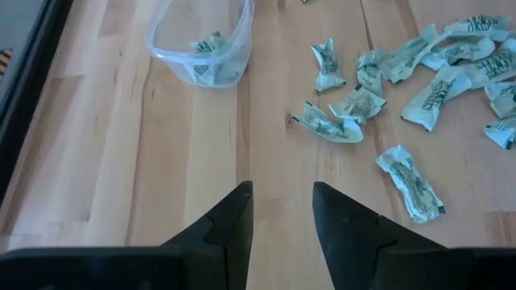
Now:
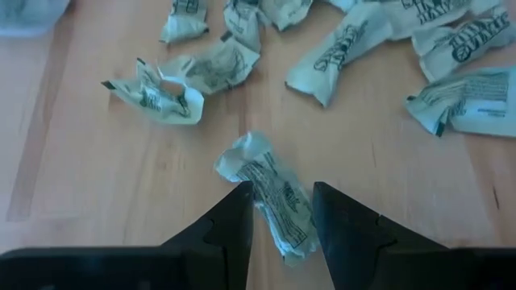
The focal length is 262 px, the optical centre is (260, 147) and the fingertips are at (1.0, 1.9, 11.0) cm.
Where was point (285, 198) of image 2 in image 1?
[416, 186]
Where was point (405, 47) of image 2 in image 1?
[479, 93]
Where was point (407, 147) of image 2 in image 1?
[487, 156]
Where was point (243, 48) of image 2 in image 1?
[373, 95]
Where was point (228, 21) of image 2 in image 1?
[361, 78]
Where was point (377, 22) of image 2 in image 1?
[461, 79]
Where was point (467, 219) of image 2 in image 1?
out of view
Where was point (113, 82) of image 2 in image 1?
[297, 117]
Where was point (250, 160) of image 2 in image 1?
[397, 161]
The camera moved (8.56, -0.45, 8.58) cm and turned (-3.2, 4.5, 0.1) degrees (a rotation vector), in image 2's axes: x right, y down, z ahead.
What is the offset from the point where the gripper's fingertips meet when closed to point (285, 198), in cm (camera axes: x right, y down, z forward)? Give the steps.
In image 1: (416, 186)
Lens distortion: small
Corrected for the turn = (416, 186) rotated by (3.2, -4.5, -0.1) degrees = (388, 170)
Shift in x = 388 - 285 = 103 px
Pixels from centre = 388 - 260 = 128 px
Depth = (focal length * move right - pixels from centre * move ahead) / shift = (262 * 8.56 - 128 * 8.58) / 103 = (2242.72 - 1098.24) / 103 = 1144.48 / 103 = 11.1 cm
Right of the camera = (x - centre x) * depth / focal length = (285 - 260) * 11.1 / 262 = 1.1 cm
Down from the camera = (y - centre y) * depth / focal length = (198 - 147) * 11.1 / 262 = 2.2 cm
From the fingertips = (right, down, depth) - fingertips = (1.1, 2.2, 11.1) - (1.0, 1.9, 11.0) = (0.1, 0.3, 0.1) cm
Between the fingers? yes
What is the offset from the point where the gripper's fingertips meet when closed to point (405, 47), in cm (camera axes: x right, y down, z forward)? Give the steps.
In image 1: (479, 93)
Lens distortion: too large to triangulate
Depth ≈ 13.4 cm
Right of the camera = (x - centre x) * depth / focal length = (405 - 260) * 13.4 / 262 = 7.4 cm
Down from the camera = (y - centre y) * depth / focal length = (47 - 147) * 13.4 / 262 = -5.1 cm
From the fingertips = (right, down, depth) - fingertips = (7.4, -5.1, 13.4) - (1.0, 1.9, 11.0) = (6.4, -7.0, 2.4) cm
Between the fingers? no
